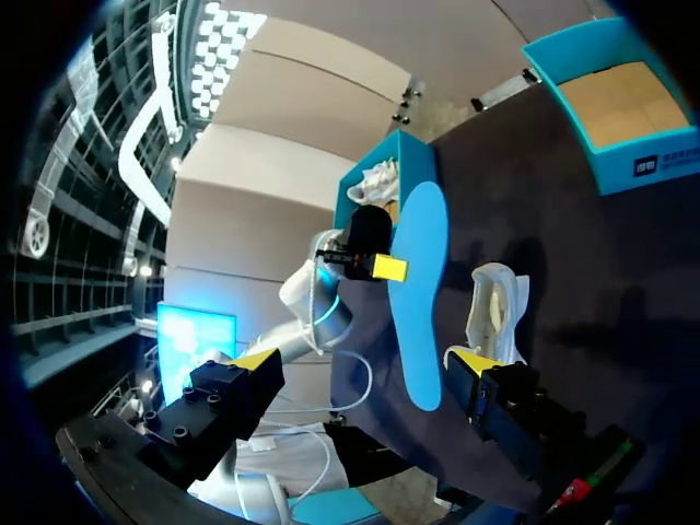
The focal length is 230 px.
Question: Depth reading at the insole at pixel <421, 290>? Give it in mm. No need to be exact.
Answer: 220

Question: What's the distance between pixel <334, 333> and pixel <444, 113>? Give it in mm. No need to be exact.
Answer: 2010

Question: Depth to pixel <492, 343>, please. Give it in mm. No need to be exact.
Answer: 329

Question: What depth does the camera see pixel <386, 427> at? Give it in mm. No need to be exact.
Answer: 605

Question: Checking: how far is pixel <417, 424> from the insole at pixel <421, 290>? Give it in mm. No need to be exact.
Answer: 502

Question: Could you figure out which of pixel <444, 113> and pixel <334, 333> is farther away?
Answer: pixel <444, 113>

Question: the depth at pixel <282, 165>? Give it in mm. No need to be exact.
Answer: 1732

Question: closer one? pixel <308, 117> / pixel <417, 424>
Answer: pixel <417, 424>

